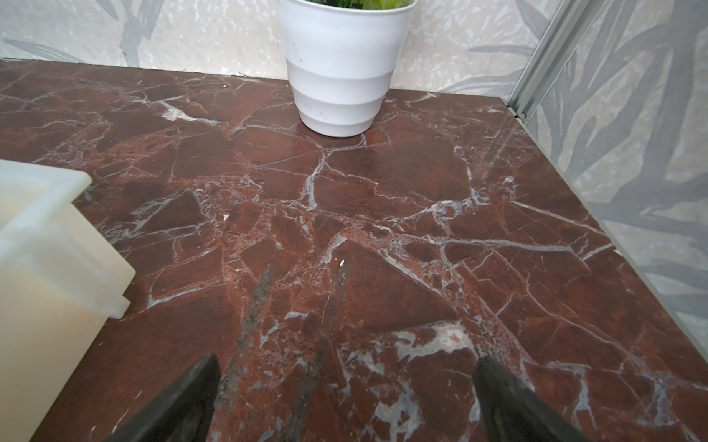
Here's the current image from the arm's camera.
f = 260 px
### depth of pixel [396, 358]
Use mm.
163 millimeters

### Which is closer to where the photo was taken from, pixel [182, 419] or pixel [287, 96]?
pixel [182, 419]

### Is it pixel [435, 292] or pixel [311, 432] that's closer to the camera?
pixel [311, 432]

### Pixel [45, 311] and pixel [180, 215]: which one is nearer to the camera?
pixel [45, 311]

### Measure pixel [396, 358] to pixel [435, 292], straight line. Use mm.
54 millimeters

